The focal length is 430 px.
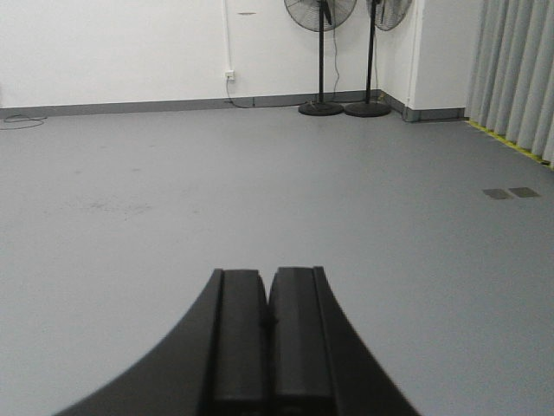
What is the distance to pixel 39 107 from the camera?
3820 millimetres

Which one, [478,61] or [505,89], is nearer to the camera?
[505,89]

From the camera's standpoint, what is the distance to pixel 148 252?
1.792 m

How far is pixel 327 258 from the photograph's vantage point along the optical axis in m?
1.705

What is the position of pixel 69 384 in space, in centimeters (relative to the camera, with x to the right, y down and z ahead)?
(-55.2, 54.7, 120.5)

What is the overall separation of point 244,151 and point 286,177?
0.536 m

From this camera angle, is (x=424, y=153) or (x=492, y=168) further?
(x=424, y=153)

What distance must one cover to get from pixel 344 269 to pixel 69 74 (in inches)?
124.47

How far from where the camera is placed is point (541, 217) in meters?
1.940

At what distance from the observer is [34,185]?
246.1 centimetres

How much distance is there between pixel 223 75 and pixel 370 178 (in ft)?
6.395

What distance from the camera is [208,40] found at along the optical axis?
12.030ft

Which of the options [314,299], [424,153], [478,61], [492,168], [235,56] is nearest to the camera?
[314,299]

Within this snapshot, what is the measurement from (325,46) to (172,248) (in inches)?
100.95

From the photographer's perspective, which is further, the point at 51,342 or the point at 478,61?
the point at 478,61

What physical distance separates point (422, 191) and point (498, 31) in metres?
1.354

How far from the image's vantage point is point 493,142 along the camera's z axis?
282.8 cm

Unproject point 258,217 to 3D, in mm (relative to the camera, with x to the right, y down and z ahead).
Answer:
(-41, 138, 2028)

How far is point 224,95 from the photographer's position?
3.872 m

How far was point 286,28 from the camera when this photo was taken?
3.661m

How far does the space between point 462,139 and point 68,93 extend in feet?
10.586

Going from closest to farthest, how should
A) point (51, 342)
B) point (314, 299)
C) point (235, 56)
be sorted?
point (314, 299) → point (51, 342) → point (235, 56)

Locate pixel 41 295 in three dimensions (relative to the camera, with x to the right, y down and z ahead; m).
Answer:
(-0.815, 0.388, 1.561)
